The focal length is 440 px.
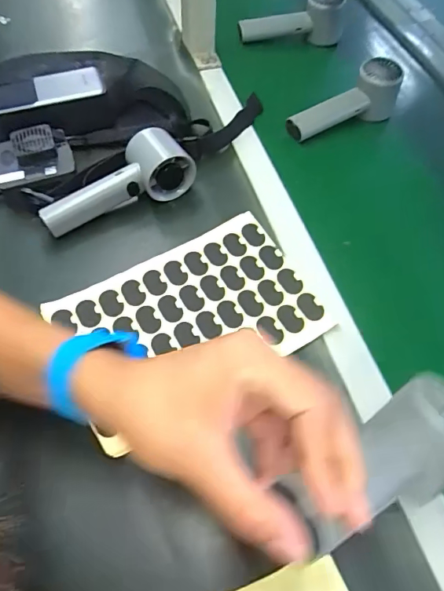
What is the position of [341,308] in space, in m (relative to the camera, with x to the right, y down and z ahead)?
(0.108, 0.011, 0.391)

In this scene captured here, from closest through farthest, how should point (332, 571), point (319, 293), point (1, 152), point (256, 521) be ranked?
point (256, 521)
point (332, 571)
point (319, 293)
point (1, 152)

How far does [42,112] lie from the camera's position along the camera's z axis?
0.491 metres

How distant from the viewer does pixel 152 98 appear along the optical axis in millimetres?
523

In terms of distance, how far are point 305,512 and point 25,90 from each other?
0.522 metres

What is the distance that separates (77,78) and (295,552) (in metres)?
0.524

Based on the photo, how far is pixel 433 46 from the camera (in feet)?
2.187

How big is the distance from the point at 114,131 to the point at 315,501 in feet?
1.543

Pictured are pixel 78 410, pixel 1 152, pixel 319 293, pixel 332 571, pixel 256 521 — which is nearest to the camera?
pixel 256 521

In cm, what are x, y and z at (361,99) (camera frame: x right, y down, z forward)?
(17.4, -24.5, 52.8)

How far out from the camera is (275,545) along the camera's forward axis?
6.85 inches

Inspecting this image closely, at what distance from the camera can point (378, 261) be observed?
0.726 metres

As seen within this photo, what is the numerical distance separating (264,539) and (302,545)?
1.6 cm

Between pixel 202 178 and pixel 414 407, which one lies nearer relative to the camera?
pixel 414 407

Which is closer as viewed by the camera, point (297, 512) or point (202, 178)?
point (297, 512)

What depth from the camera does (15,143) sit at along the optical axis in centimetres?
46.7

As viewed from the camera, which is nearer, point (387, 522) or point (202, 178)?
point (387, 522)

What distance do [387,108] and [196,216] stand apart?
291 millimetres

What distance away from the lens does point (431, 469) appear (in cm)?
23.9

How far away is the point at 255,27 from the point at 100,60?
23.4cm

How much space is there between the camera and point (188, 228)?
1.530 feet

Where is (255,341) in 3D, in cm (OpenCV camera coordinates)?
(1.5, 2.0, 19.7)

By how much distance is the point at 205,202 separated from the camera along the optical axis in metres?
0.485
